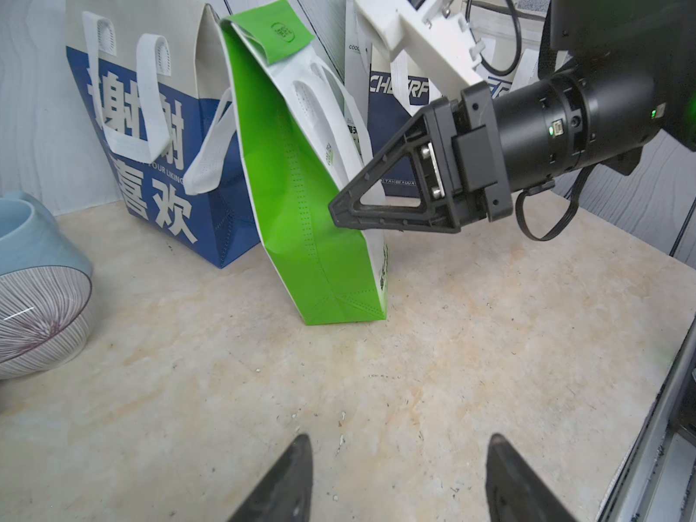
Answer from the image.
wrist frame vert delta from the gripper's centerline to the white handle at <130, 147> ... Up 2.3 inches.
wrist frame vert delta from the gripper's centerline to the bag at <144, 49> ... Up 5.5 inches.
